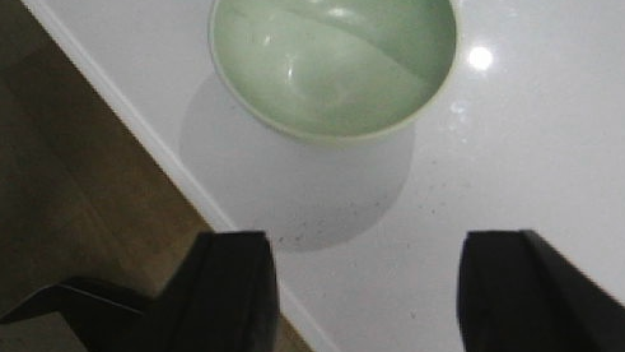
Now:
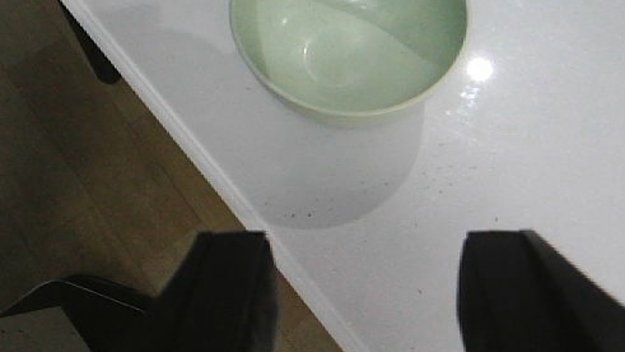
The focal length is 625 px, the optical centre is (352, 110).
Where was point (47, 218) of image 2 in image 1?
[45, 222]
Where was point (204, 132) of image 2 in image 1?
[188, 154]
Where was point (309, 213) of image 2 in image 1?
[298, 238]
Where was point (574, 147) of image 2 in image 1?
[570, 162]
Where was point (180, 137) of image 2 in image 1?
[163, 160]
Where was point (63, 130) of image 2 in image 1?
[58, 132]
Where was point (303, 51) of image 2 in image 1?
[288, 70]
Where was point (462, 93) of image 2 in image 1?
[455, 108]
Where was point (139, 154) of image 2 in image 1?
[136, 155]
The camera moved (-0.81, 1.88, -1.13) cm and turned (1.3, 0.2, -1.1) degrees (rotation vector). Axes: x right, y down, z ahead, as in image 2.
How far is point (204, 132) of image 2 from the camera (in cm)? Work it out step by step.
In image 1: (188, 154)
Lens distortion: small
Corrected for the turn = (188, 154) rotated by (-1.3, -0.2, 1.1) degrees = (184, 165)
Disparity in y = 165 - 132 = 33 px
Pixels from centre = 165 - 110 = 55 px
Depth = (focal length * move down - pixels from centre * move ahead) / disparity = (625 * 1.88 - 55 * (-1.13)) / 33 = (1175 - (-62.15)) / 33 = 1237.15 / 33 = 37.5 cm
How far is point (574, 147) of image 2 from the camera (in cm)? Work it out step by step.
In image 1: (570, 162)
Lens distortion: small
Corrected for the turn = (570, 162) rotated by (-1.3, -0.2, 1.1) degrees = (567, 180)
Disparity in y = 180 - 147 = 33 px
Pixels from centre = 180 - 110 = 70 px
Depth = (focal length * move down - pixels from centre * move ahead) / disparity = (625 * 1.88 - 70 * (-1.13)) / 33 = (1175 - (-79.1)) / 33 = 1254.1 / 33 = 38.0 cm
